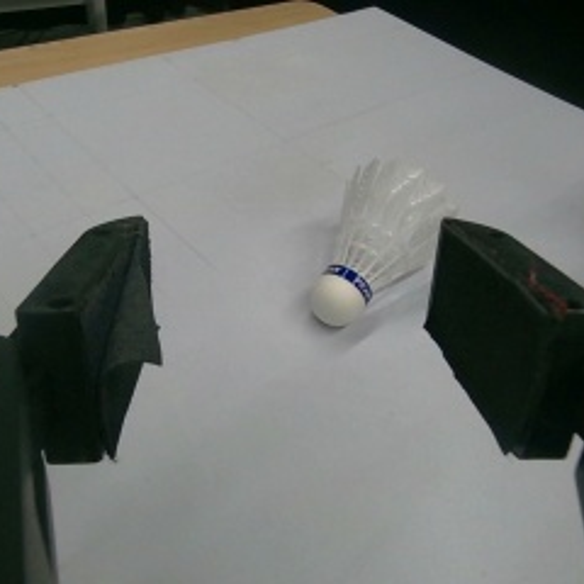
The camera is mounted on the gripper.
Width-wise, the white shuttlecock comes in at 4.3cm.
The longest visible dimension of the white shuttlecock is 8.3cm.
